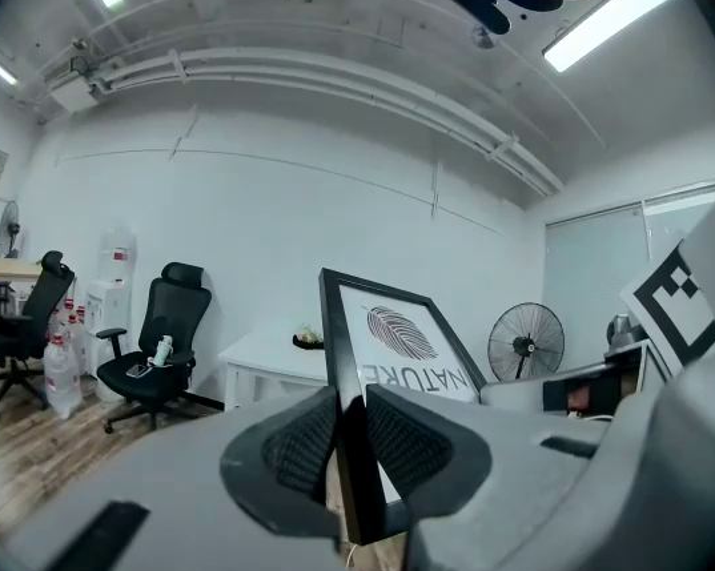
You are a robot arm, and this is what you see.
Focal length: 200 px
Between the spot at pixel (527, 252) and the spot at pixel (360, 172), the one that lies farther from the camera is the spot at pixel (527, 252).
The estimated depth of the spot at pixel (205, 160) from the camera is 4 ft.
Compared with the spot at pixel (171, 382), the spot at pixel (466, 143) is farther from the lens by 2 ft.
Checking the spot at pixel (428, 308) against the spot at pixel (380, 152), the farther from the camera turns out to be the spot at pixel (380, 152).
The segment joining the spot at pixel (466, 143) and the spot at pixel (428, 308) has a length of 7 ft.
